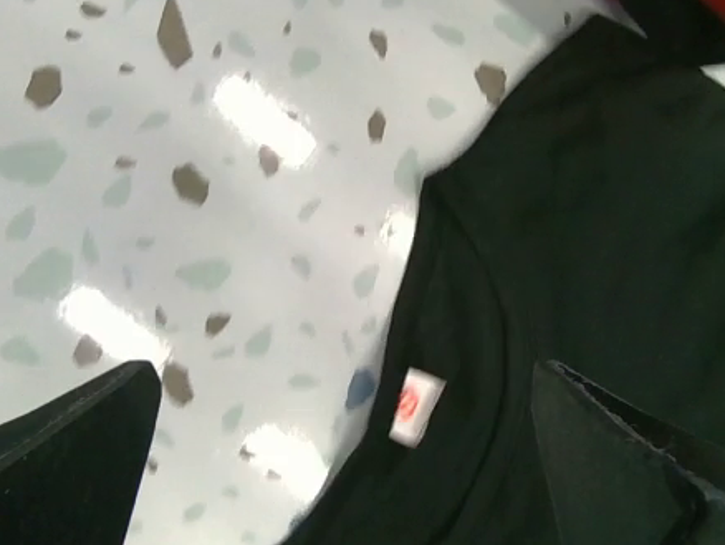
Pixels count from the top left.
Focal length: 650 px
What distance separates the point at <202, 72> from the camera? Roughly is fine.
29 cm

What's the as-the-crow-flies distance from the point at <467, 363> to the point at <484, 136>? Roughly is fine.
11 cm

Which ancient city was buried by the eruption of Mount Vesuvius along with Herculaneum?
Pompeii

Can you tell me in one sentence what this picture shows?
A dark piece of fabric, possibly a garment, with a small white and red tag lies on a shiny white speckled surface, with dark gripper fingers at the lower edges.

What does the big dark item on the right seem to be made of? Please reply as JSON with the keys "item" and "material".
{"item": "big dark item on the right", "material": "fabric"}

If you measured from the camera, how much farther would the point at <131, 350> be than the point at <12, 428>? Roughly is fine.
19 cm

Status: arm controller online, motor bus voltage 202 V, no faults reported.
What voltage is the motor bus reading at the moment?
202 V

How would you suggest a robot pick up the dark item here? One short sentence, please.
Pinch a fold of it gently and lift slowly so it doesn't snag or slip.

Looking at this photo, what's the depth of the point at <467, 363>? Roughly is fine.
30 cm

